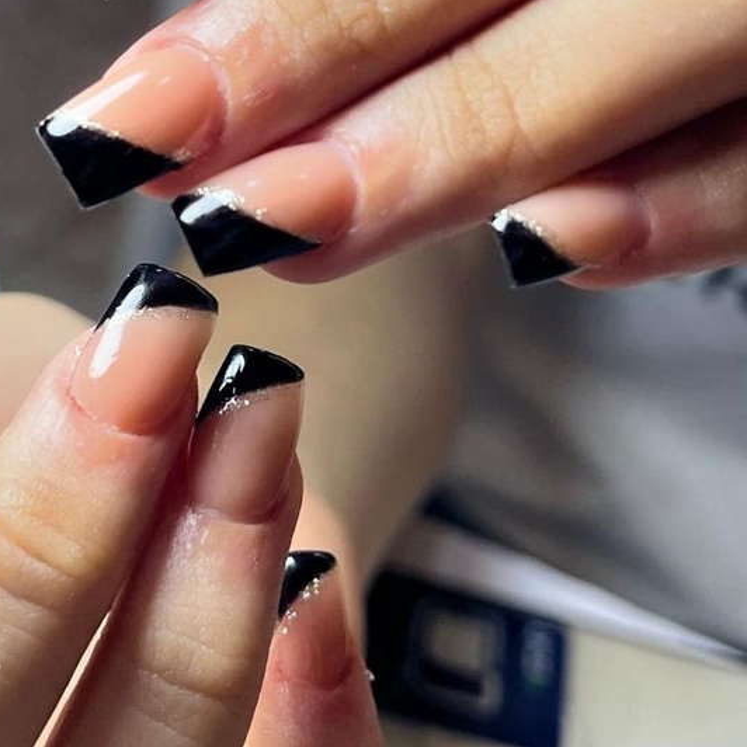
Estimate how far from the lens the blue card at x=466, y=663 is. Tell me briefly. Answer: 34.6 cm or so.
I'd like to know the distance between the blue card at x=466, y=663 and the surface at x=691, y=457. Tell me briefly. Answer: About 6.3 cm, straight-line.
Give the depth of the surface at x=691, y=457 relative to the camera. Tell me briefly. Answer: It's about 36.1 cm away.
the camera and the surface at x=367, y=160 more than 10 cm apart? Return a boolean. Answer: true
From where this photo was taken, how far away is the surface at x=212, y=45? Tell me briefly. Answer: Estimated at 21.1 cm.
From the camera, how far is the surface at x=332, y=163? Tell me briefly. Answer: About 21.1 cm.
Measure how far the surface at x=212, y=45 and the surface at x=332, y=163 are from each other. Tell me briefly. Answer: 2.0 cm
